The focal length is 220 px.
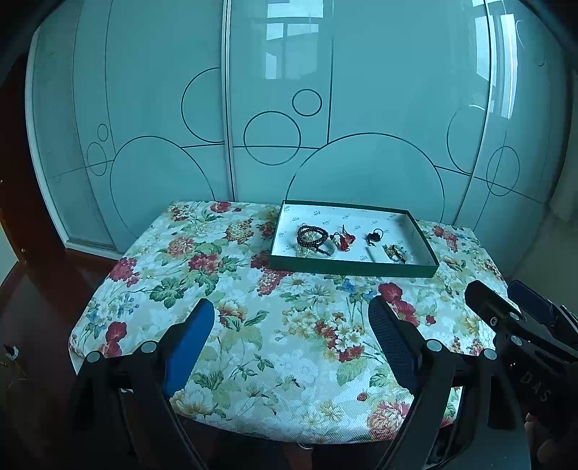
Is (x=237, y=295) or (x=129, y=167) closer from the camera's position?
(x=237, y=295)

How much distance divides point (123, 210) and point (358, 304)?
3.035 feet

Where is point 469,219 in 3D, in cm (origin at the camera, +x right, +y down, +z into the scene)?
(63.3, -8.1, 60.0)

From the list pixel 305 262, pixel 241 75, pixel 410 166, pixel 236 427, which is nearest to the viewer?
pixel 236 427

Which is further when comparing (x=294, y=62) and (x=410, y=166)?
(x=410, y=166)

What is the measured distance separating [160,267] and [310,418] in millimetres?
379

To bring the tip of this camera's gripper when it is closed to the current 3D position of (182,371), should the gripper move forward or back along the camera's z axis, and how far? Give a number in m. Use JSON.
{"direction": "back", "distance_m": 0.059}

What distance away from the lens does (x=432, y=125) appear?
0.434 metres

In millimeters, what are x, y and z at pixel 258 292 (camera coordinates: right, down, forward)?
(-55, 84, 357)

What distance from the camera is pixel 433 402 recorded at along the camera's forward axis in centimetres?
4.3

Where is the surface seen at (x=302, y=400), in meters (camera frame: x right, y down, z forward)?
(0.013, 0.193, 0.219)

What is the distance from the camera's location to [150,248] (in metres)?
0.434

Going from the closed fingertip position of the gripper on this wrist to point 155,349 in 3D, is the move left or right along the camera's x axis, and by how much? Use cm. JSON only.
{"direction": "left", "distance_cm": 5.4}

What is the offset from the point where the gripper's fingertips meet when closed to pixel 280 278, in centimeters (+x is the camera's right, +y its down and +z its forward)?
(-1.9, 3.0, 25.4)

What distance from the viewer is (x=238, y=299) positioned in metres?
0.343

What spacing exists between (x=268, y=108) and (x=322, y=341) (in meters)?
0.516

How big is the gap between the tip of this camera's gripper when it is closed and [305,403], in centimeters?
18.3

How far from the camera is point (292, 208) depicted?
0.549 meters

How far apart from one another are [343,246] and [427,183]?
1.138 feet

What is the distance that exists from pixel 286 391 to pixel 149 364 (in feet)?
0.737

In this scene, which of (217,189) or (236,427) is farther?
(217,189)

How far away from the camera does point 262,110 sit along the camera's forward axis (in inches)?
18.87

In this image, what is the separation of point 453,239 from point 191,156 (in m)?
0.785

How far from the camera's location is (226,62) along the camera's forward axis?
1.297ft

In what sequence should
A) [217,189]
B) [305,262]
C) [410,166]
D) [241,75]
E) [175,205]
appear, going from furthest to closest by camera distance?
[217,189], [175,205], [410,166], [241,75], [305,262]

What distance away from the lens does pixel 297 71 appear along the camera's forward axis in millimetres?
411

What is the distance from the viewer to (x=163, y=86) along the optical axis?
0.432 meters
